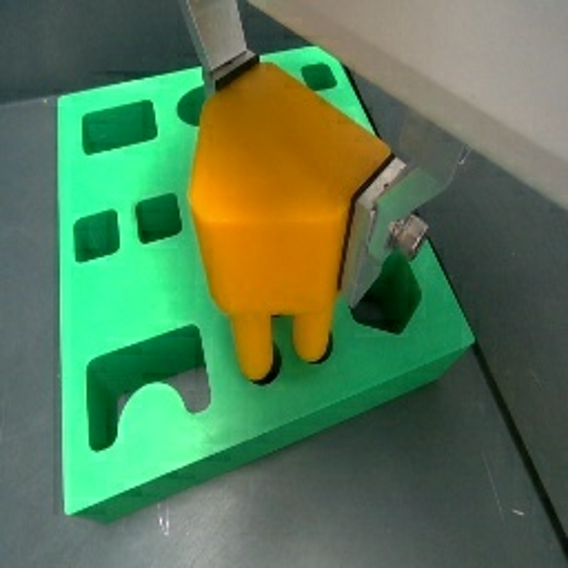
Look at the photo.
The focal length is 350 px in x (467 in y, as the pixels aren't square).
how far is it point <524, 453> to point <491, 298>
Answer in centimeters. Tell me briefly. Around 8.0 cm.
How much larger is the depth of point <180, 391> than that of point <158, 413>? Answer in centimeters. Tell me briefly. 5.4 cm.
Tell me the distance from the viewpoint to point <491, 298>. Answer in centimeters. Tell me briefly. 24.8 cm, roughly.
How far is point <524, 453> from me, looking through this camera? Answer in centimeters. Tell me briefly. 22.8 cm, roughly.
Is it point <67, 112> or point <349, 29> that's closer to the camera? Answer in a sentence. Point <349, 29> is closest.
Please tell me the depth of point <127, 207> as seen from the camera. Answer in centimeters. Answer in a sentence. Its depth is about 22.7 cm.
